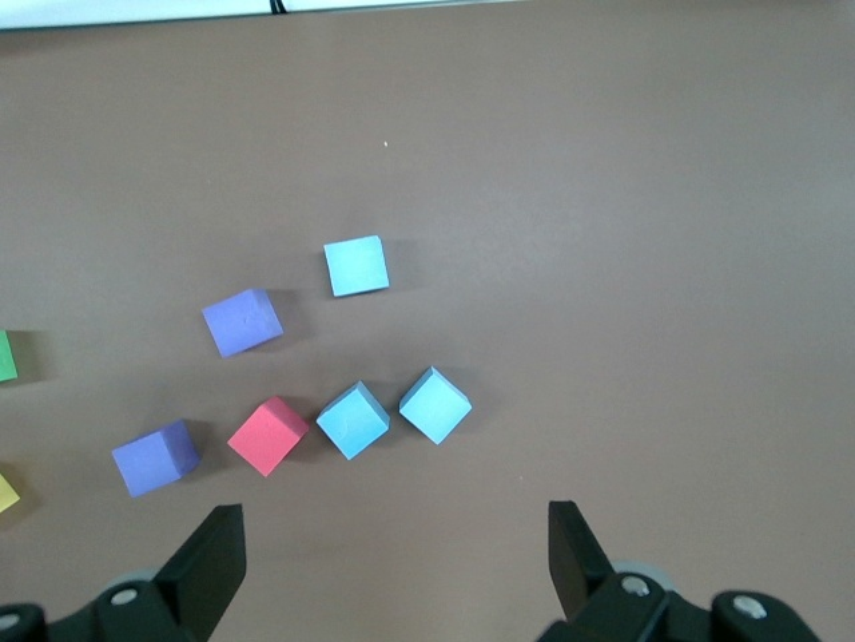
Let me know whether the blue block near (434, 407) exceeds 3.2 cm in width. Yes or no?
yes
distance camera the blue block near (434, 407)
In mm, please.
Close to 598 mm.
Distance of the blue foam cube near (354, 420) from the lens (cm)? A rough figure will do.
It's about 59 cm away.
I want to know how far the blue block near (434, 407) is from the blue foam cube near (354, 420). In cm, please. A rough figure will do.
9 cm
